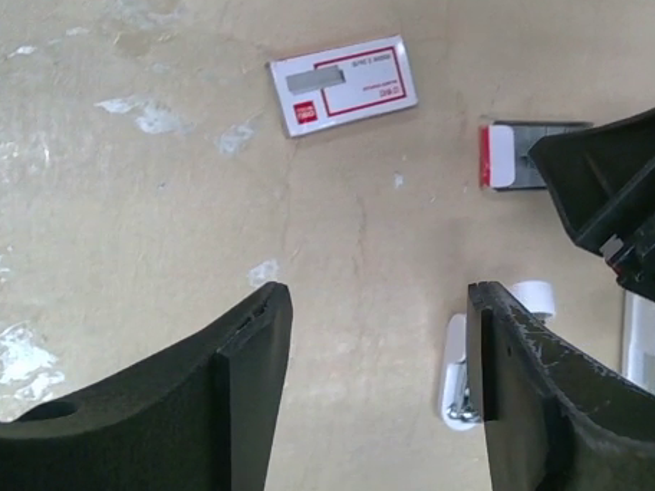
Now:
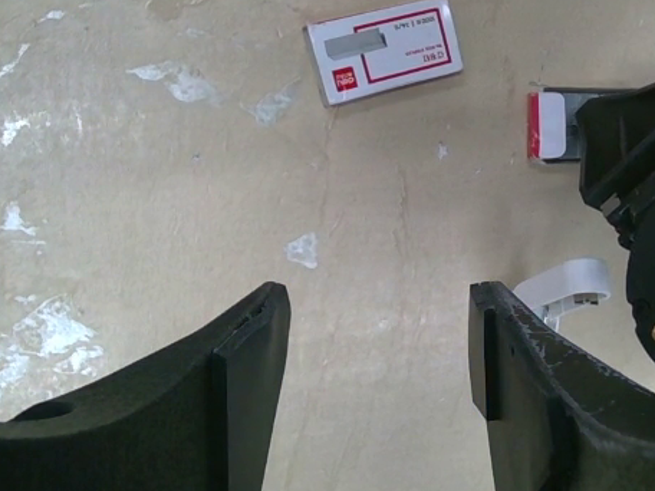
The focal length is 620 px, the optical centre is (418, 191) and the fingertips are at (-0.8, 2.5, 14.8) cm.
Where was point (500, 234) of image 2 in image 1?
[455, 259]
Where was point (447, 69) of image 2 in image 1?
[402, 103]
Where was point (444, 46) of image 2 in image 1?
[399, 82]
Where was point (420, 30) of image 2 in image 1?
[376, 67]
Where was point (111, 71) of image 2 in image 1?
[79, 103]
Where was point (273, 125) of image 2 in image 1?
[236, 156]
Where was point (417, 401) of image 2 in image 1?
[375, 422]
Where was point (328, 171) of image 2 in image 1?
[289, 200]
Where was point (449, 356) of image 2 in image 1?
[406, 377]
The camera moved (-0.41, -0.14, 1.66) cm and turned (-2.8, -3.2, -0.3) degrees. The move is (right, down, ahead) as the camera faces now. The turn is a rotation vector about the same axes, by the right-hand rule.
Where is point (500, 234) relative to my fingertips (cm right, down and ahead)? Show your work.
Match in image 1: (455, 259)
Lens distortion: small
Corrected for the turn = (455, 259) rotated by (2.8, 3.2, 0.3) degrees = (489, 229)
Shift in x = 489 - 500 = -11 px
Pixels from centre = 489 - 418 = 71 px
Depth = (focal length * move right - pixels from centre * move ahead) / shift = (620 * (-0.41) - 71 * 1.66) / (-11) = (-254.2 - 117.86) / (-11) = -372.06 / (-11) = 33.8 cm
Right of the camera = (x - centre x) * depth / focal length = (500 - 418) * 33.8 / 620 = 4.5 cm
Down from the camera = (y - centre y) * depth / focal length = (234 - 191) * 33.8 / 620 = 2.3 cm
Offset = (right, down, depth) - fingertips = (4.5, 2.3, 33.8) - (-0.8, 2.5, 14.8) = (5.3, -0.2, 19.0) cm
If I closed now, would that point be between the fingertips? no
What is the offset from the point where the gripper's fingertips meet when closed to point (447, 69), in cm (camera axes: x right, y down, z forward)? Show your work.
Match in image 1: (402, 103)
Lens distortion: small
Corrected for the turn = (402, 103) rotated by (2.8, 3.2, 0.3) degrees = (437, 72)
Shift in x = 437 - 447 = -10 px
Pixels from centre = 437 - 418 = 19 px
Depth = (focal length * move right - pixels from centre * move ahead) / shift = (620 * (-0.41) - 19 * 1.66) / (-10) = (-254.2 - 31.54) / (-10) = -285.74 / (-10) = 28.6 cm
Right of the camera = (x - centre x) * depth / focal length = (447 - 418) * 28.6 / 620 = 1.3 cm
Down from the camera = (y - centre y) * depth / focal length = (69 - 191) * 28.6 / 620 = -5.6 cm
Offset = (right, down, depth) - fingertips = (1.3, -5.6, 28.6) - (-0.8, 2.5, 14.8) = (2.1, -8.1, 13.8) cm
If I closed now, would that point be between the fingertips? no
